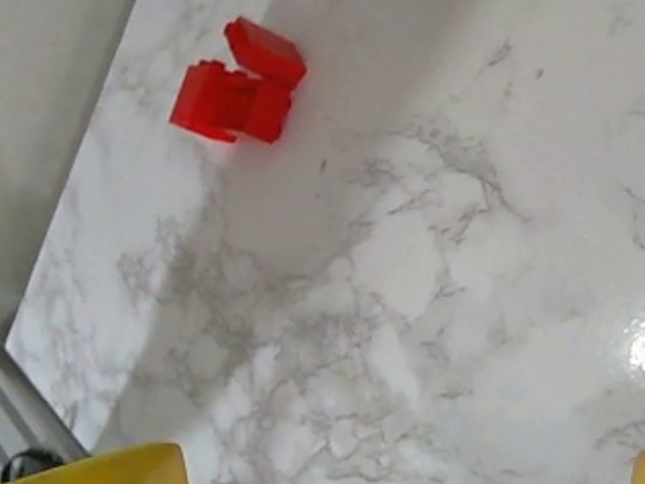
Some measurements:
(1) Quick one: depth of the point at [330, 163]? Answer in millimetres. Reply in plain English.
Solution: Seen from the camera, the point at [330, 163] lies at a depth of 404 millimetres.
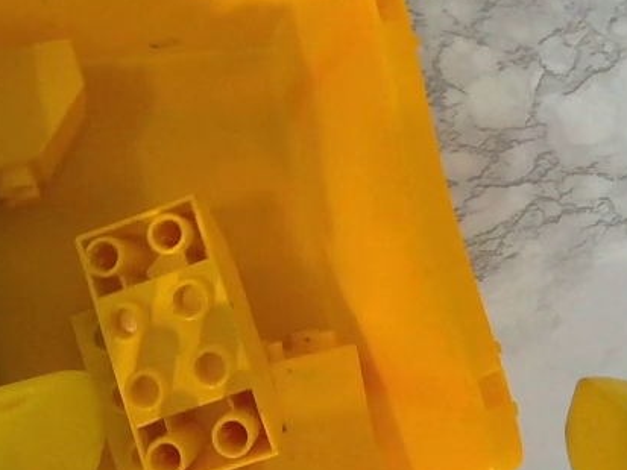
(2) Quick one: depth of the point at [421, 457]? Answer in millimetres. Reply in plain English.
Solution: Seen from the camera, the point at [421, 457] lies at a depth of 153 millimetres.
